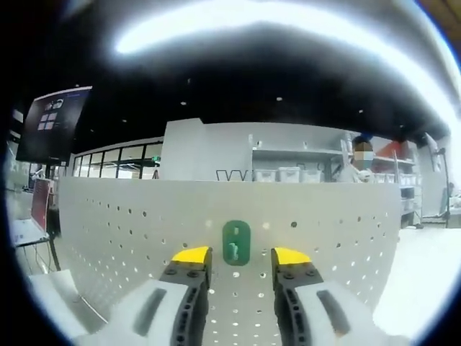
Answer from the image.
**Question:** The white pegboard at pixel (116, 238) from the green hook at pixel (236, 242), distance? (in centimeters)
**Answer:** 16.3

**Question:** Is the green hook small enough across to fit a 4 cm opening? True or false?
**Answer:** true

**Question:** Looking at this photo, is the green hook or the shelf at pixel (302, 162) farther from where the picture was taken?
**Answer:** shelf

